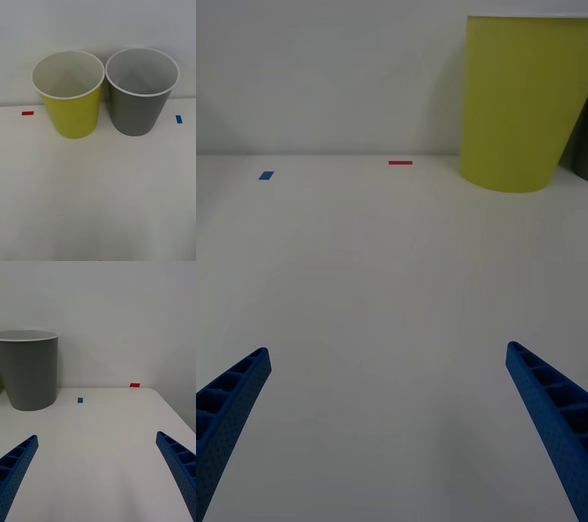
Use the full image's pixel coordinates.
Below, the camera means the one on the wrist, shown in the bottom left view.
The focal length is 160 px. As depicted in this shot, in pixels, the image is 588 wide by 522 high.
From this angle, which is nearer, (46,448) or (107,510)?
(107,510)

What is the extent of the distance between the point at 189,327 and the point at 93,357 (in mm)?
383

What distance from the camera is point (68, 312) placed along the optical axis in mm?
553

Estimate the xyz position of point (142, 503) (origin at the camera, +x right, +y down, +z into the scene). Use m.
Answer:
(0.083, 0.202, 0.288)

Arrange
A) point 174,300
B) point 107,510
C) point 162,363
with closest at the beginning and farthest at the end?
point 107,510 → point 174,300 → point 162,363

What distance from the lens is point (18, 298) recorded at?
0.52 meters

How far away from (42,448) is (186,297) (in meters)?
0.68

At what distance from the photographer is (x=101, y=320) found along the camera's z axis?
22.62 inches

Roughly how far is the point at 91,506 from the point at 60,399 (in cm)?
38.2

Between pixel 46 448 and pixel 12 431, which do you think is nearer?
pixel 46 448

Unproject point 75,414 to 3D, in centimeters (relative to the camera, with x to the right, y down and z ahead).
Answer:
(-6.9, 7.1, 51.9)

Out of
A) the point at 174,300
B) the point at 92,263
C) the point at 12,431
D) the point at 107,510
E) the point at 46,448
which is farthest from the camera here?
the point at 174,300

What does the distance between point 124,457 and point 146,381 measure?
42.3 centimetres

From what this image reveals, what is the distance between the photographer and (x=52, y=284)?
0.51 metres

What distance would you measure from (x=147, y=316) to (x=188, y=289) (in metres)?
0.16

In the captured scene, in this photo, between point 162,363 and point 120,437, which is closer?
point 120,437

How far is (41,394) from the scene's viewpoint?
51.0 cm

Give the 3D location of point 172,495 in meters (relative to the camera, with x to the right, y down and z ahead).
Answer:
(0.147, 0.198, 0.304)

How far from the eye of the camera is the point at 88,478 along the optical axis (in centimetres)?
32.7

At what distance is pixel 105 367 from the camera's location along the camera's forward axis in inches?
26.20

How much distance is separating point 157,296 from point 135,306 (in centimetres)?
7.9

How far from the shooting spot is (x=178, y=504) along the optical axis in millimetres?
291

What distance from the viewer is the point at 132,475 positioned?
0.34m
